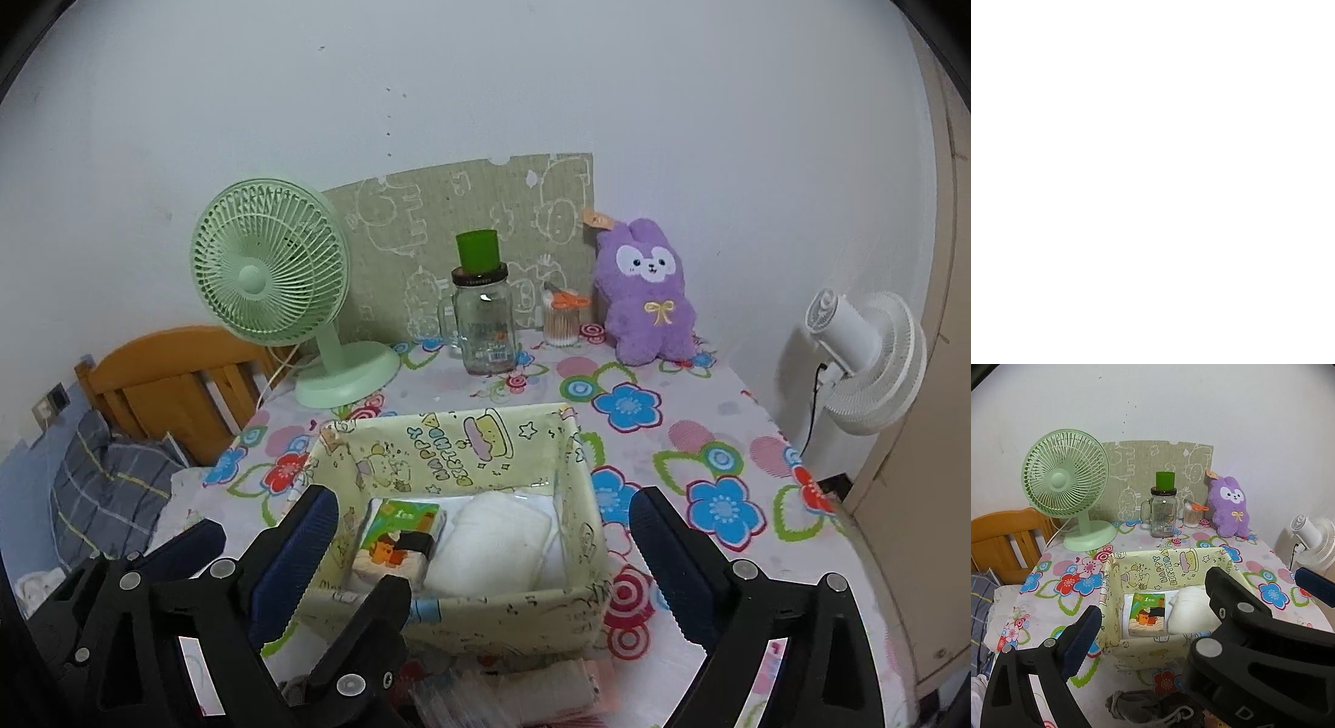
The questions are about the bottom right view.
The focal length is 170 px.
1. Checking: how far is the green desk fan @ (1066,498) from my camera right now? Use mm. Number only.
334
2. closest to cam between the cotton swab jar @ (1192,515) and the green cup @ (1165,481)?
green cup
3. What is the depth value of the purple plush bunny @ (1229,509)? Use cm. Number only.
48.8
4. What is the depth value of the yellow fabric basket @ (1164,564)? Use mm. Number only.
276
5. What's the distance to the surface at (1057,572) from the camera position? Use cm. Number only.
37.4
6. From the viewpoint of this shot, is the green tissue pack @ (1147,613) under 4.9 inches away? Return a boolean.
False
